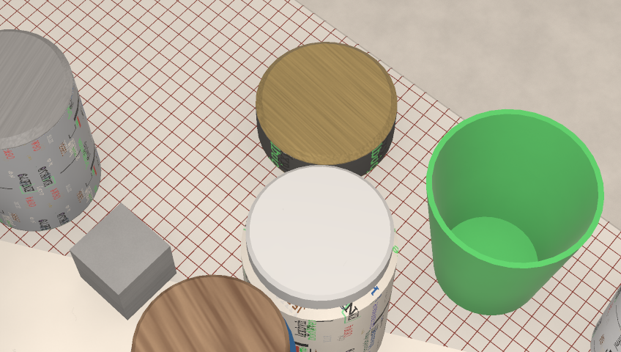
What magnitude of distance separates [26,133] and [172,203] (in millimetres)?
127

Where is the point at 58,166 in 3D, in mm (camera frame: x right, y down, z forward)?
(-138, -5, 665)

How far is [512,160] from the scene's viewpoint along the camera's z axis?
2.216ft

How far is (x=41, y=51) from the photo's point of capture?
64.9cm

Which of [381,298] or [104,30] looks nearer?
[381,298]

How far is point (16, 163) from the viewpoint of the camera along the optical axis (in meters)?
0.642

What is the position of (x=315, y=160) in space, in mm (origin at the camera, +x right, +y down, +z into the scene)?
(3, -9, 708)

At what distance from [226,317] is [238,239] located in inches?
6.70

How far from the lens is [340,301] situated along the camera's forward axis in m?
0.571

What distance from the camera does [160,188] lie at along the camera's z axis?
28.94 inches

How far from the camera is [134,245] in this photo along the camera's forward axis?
674 mm

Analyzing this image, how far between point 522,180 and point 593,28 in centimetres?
102.5

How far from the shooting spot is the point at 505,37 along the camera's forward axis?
5.406ft

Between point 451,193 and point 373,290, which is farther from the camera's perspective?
point 451,193

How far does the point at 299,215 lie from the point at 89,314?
0.579 ft

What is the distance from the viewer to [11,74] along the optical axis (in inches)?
25.29

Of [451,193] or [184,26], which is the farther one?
[184,26]

